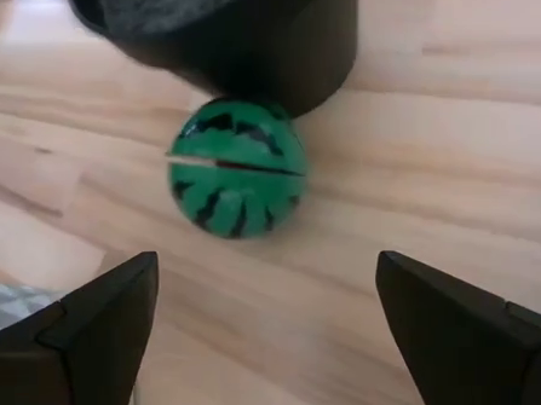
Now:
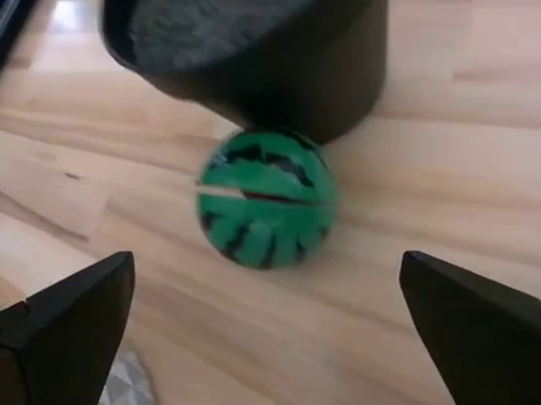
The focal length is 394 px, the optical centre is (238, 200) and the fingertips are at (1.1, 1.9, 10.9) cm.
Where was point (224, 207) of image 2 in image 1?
[196, 177]
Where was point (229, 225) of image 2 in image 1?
[200, 195]
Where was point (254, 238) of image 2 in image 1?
[225, 207]
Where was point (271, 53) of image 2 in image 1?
[240, 19]
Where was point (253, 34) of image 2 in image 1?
out of view
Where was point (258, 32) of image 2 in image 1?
out of view
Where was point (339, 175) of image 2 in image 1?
[310, 147]
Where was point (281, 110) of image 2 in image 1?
[253, 80]
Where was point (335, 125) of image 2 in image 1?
[309, 96]
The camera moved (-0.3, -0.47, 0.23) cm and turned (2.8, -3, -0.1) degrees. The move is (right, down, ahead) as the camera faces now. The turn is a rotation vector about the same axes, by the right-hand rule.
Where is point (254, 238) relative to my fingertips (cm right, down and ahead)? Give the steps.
Same point in image 1: (225, 207)
Lens distortion: small
With the camera's turn undone = (225, 207) rotated by (-2.8, 3, 0.1) degrees = (246, 226)
Disparity in y = 226 − 238 = -12 px
Pixels from centre = 226 − 200 = 26 px
Depth = (focal length × move down − pixels from centre × move ahead) ÷ disparity = (394 × (-0.47) − 26 × 0.23) ÷ (-12) = (-185.18 − 5.98) ÷ (-12) = -191.16 ÷ (-12) = 15.9 cm
Right of the camera = (x − centre x) × depth ÷ focal length = (254 − 238) × 15.9 ÷ 394 = 0.6 cm
Down from the camera = (y − centre y) × depth ÷ focal length = (238 − 200) × 15.9 ÷ 394 = 1.5 cm
Offset = (right, down, depth) − fingertips = (0.6, 1.5, 15.9) − (1.1, 1.9, 10.9) = (-0.5, -0.4, 5.0) cm
Between the fingers? no
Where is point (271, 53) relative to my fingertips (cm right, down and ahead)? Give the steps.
Same point in image 1: (240, 19)
Lens distortion: small, but the point shifts too little to triangulate reliably
Depth by eye ≈ 12.5 cm
Right of the camera = (x − centre x) × depth ÷ focal length = (271 − 238) × 12.5 ÷ 394 = 1.0 cm
Down from the camera = (y − centre y) × depth ÷ focal length = (53 − 200) × 12.5 ÷ 394 = -4.7 cm
Offset = (right, down, depth) − fingertips = (1.0, -4.7, 12.5) − (1.1, 1.9, 10.9) = (-0.1, -6.6, 1.6) cm
Between the fingers? no
